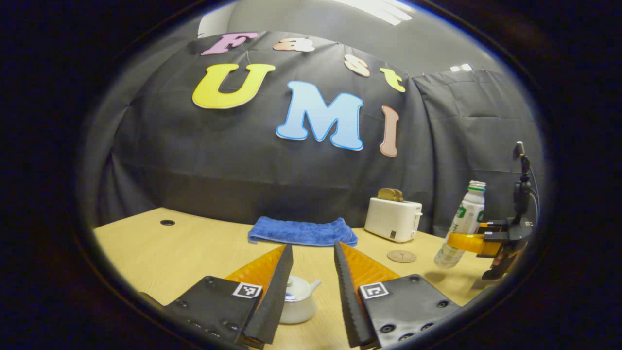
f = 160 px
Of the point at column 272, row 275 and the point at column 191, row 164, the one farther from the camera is the point at column 191, row 164.
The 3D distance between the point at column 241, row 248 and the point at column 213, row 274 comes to 15.2 centimetres.
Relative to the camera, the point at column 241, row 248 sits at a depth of 35.4 centimetres.
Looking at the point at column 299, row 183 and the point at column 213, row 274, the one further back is the point at column 299, row 183.
